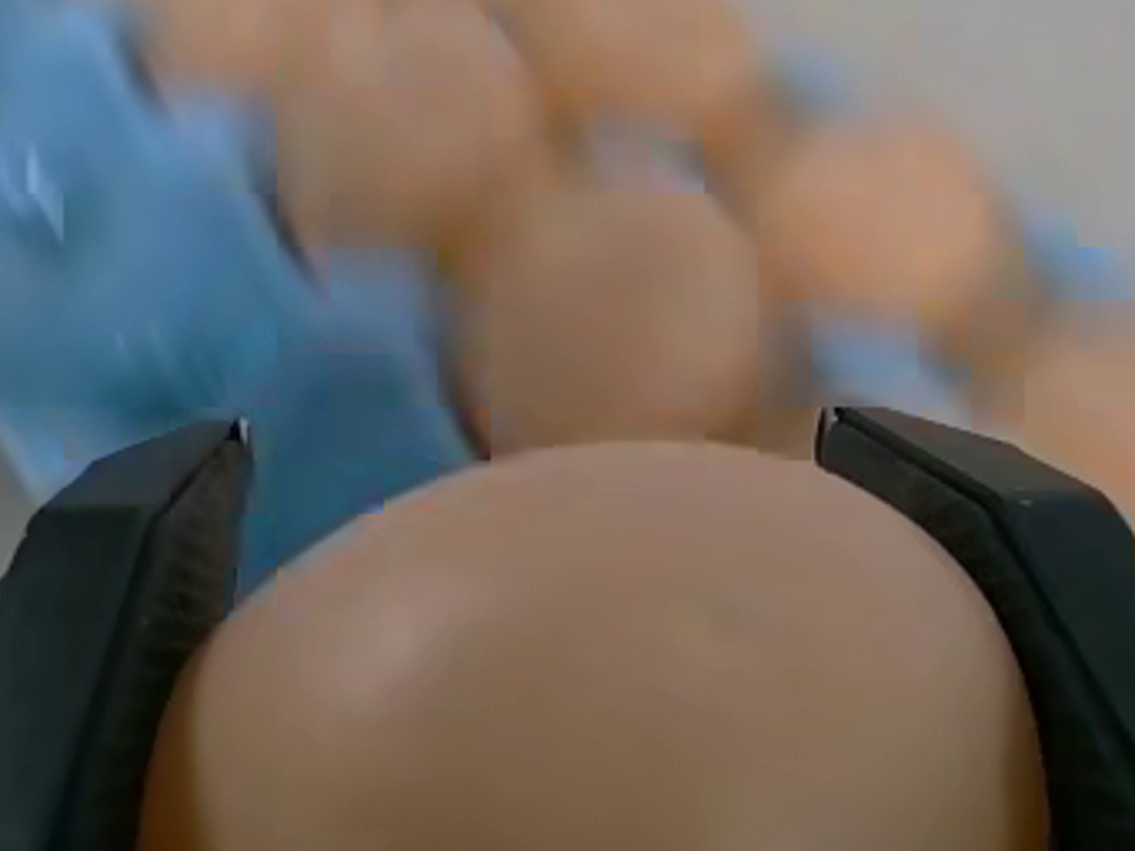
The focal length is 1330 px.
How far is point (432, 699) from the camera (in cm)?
6.3
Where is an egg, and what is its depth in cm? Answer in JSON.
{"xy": [599, 805], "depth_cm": 6.0}
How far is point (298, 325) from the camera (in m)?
0.184
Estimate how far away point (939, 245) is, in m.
0.199
